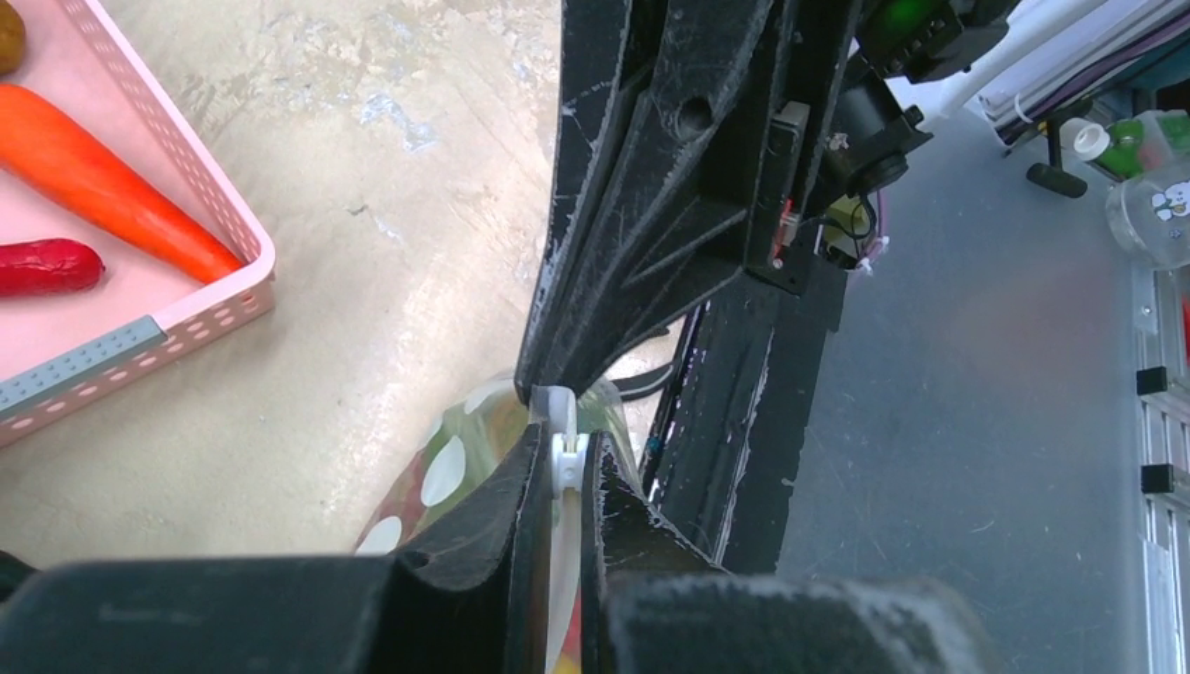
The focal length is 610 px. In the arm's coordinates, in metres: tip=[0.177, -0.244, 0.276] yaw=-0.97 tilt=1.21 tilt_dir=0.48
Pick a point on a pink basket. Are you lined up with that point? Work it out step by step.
Pink basket: at (55, 372)
Where the gripper would land, going straight down: (458, 515)
Offset right in the image ~ -0.190 m
Offset up in the image ~ 0.049 m
Image right, in the arm's axes = (cos(yaw), sin(yaw)) = (cos(-0.97), sin(-0.97)) = (0.565, -0.825)
Image up, in the arm's axes = (-sin(yaw), cos(yaw)) = (0.825, 0.565)
Move = offset right * image right + offset up * image up = -0.190 * (0.565, -0.825) + 0.049 * (0.825, 0.565) = (-0.067, 0.184) m
New position = tip + move = (0.177, -0.244) + (-0.067, 0.184) = (0.110, -0.060) m
Distance to move = sqrt((-0.067)**2 + 0.184**2) = 0.196 m
Lined up (within 0.02 m)? 0.196 >= 0.02, so no
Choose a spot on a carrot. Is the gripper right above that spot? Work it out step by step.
Carrot: at (51, 153)
Where the gripper would land, going straight down: (458, 515)
Offset right in the image ~ -0.243 m
Offset up in the image ~ 0.182 m
Image right, in the arm's axes = (cos(yaw), sin(yaw)) = (cos(-0.97), sin(-0.97)) = (0.565, -0.825)
Image up, in the arm's axes = (-sin(yaw), cos(yaw)) = (0.825, 0.565)
Move = offset right * image right + offset up * image up = -0.243 * (0.565, -0.825) + 0.182 * (0.825, 0.565) = (0.013, 0.303) m
New position = tip + move = (0.177, -0.244) + (0.013, 0.303) = (0.190, 0.059) m
Distance to move = sqrt(0.013**2 + 0.303**2) = 0.303 m
Lined up (within 0.02 m)? 0.303 >= 0.02, so no
